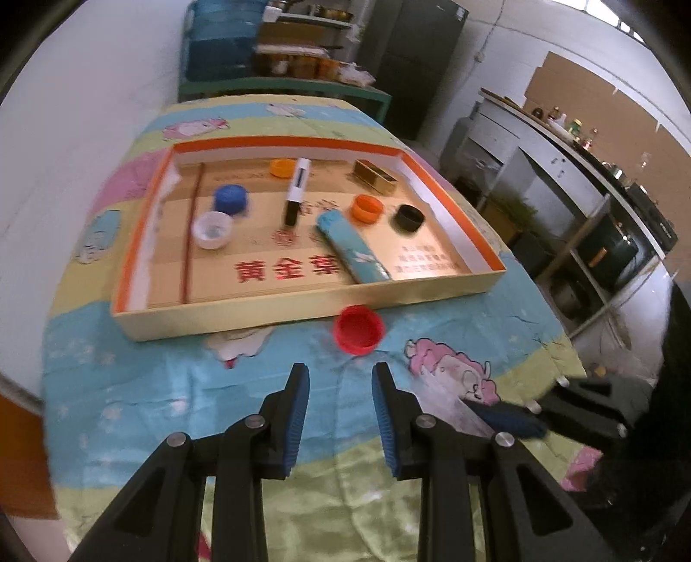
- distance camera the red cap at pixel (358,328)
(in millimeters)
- 165 millimeters
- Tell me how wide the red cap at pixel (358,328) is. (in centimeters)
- 3.0 centimeters
